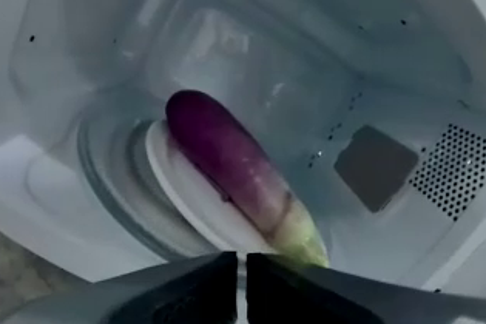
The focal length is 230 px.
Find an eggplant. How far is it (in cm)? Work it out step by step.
Location: (219, 145)
Endpoints: (229, 200), (269, 161)
Span in the image = sqrt((269 - 229)**2 + (200 - 161)**2) = 56 px
True span ~ 3.6 cm
Distance from the camera = focal length * true span / span in the image = 230 * 3.6 / 56 = 14.8 cm
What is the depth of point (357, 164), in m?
0.25
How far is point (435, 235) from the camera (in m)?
0.13
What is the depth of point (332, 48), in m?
0.28
